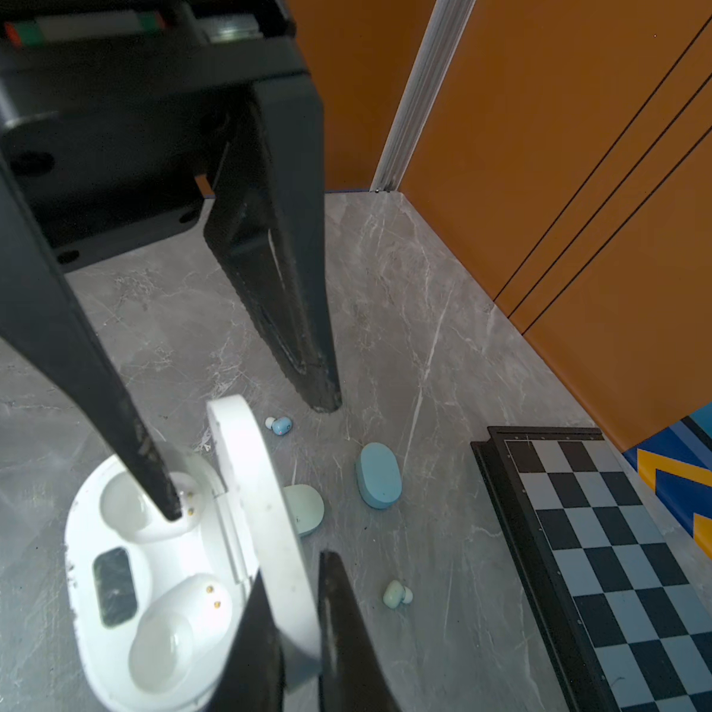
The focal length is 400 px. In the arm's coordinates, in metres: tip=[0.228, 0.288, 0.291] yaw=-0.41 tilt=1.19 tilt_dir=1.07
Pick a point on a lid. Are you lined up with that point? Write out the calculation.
Lid: pixel (263, 493)
Where the gripper would land if lowered vertically: (216, 672)
Offset right in the picture ≈ -0.012 m (measured parallel to the ground, though from here the point appears right of the landing spot)
Offset up in the picture ≈ 0.008 m
Picture right, in the arm's axes = (cos(yaw), sin(yaw)) = (cos(-0.41), sin(-0.41)) = (0.917, -0.399)
Picture up, in the arm's axes = (-sin(yaw), cos(yaw)) = (0.399, 0.917)
Move = offset right * picture right + offset up * picture up = -0.012 * (0.917, -0.399) + 0.008 * (0.399, 0.917) = (-0.008, 0.012) m
Target = tip + move = (0.228, 0.288) + (-0.008, 0.012) = (0.220, 0.300) m
Distance to move = sqrt((-0.008)^2 + 0.012^2) = 0.014 m
Lined up (within 0.02 m)? 0.014 < 0.02, so yes
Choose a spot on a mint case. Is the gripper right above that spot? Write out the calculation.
Mint case: pixel (304, 508)
Where the gripper would land if lowered vertically: (216, 672)
Offset right in the picture ≈ 0.062 m
Offset up in the picture ≈ 0.110 m
Picture right, in the arm's axes = (cos(yaw), sin(yaw)) = (cos(-0.41), sin(-0.41)) = (0.917, -0.399)
Picture up, in the arm's axes = (-sin(yaw), cos(yaw)) = (0.399, 0.917)
Move = offset right * picture right + offset up * picture up = 0.062 * (0.917, -0.399) + 0.110 * (0.399, 0.917) = (0.101, 0.076) m
Target = tip + move = (0.228, 0.288) + (0.101, 0.076) = (0.329, 0.364) m
Distance to move = sqrt(0.101^2 + 0.076^2) = 0.126 m
Lined up (within 0.02 m)? 0.126 >= 0.02, so no
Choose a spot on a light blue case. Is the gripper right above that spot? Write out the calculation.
Light blue case: pixel (378, 476)
Where the gripper would land if lowered vertically: (216, 672)
Offset right in the picture ≈ 0.139 m
Offset up in the picture ≈ 0.145 m
Picture right, in the arm's axes = (cos(yaw), sin(yaw)) = (cos(-0.41), sin(-0.41)) = (0.917, -0.399)
Picture up, in the arm's axes = (-sin(yaw), cos(yaw)) = (0.399, 0.917)
Move = offset right * picture right + offset up * picture up = 0.139 * (0.917, -0.399) + 0.145 * (0.399, 0.917) = (0.185, 0.078) m
Target = tip + move = (0.228, 0.288) + (0.185, 0.078) = (0.413, 0.366) m
Distance to move = sqrt(0.185^2 + 0.078^2) = 0.201 m
Lined up (within 0.02 m)? 0.201 >= 0.02, so no
